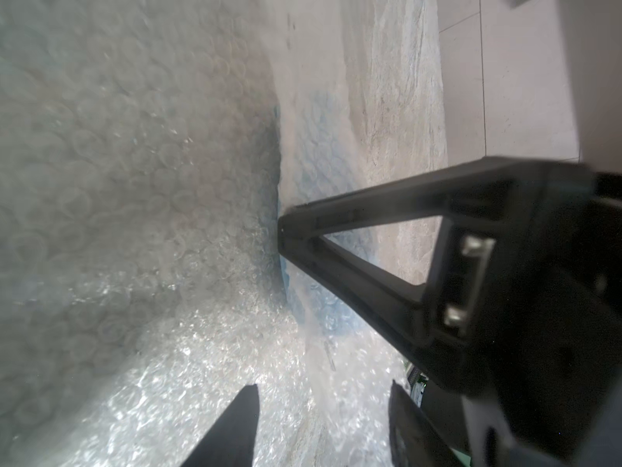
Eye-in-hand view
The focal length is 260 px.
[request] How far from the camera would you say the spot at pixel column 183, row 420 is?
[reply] 122 millimetres
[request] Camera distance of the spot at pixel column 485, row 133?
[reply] 430 millimetres
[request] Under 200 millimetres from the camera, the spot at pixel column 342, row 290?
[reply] yes
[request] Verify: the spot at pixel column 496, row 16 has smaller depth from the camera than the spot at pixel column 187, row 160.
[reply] no
